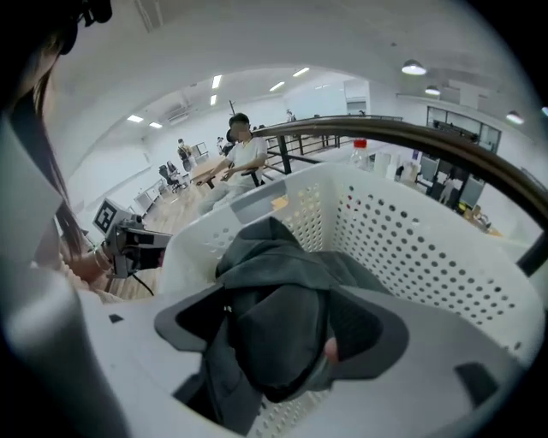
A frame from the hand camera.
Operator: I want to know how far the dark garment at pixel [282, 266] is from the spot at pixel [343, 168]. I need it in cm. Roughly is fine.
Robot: 16
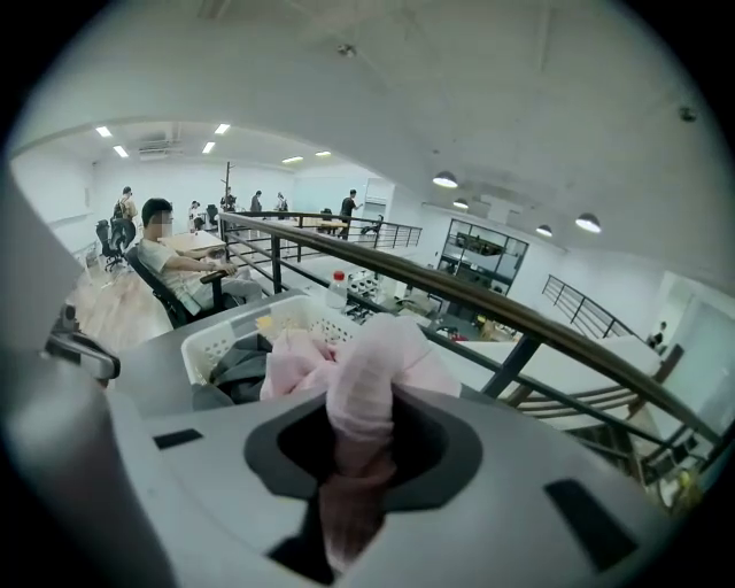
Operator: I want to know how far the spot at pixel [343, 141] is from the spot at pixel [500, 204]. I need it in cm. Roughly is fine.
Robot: 482
